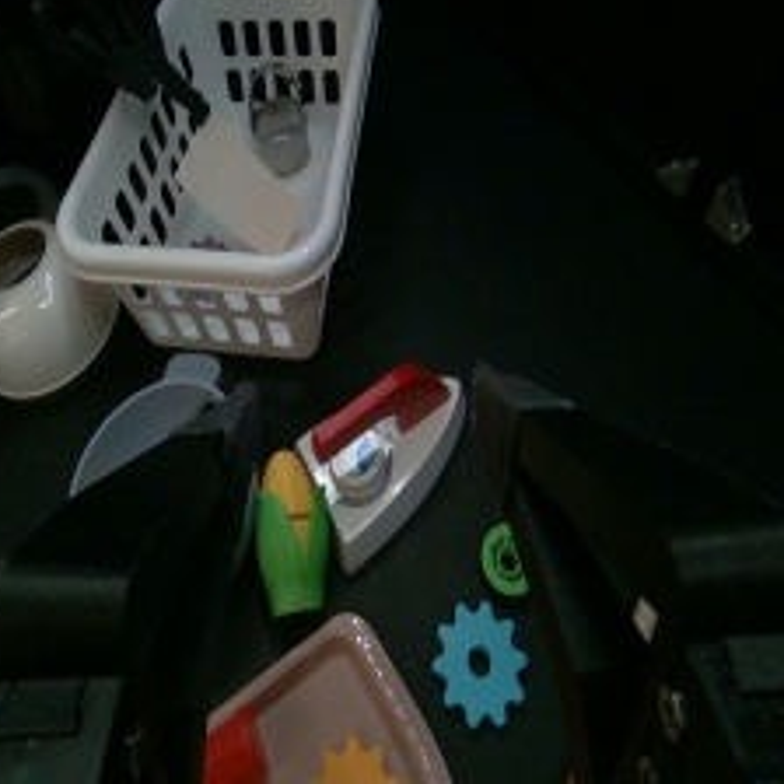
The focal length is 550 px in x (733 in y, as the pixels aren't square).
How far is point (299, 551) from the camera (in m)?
0.32
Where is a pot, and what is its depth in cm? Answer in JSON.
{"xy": [29, 309], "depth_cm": 39.9}
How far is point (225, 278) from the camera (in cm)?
34.1
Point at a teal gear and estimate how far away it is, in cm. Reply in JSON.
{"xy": [481, 659], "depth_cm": 31.5}
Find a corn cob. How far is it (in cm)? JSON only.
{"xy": [295, 537], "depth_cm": 32.2}
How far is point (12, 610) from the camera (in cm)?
7.0
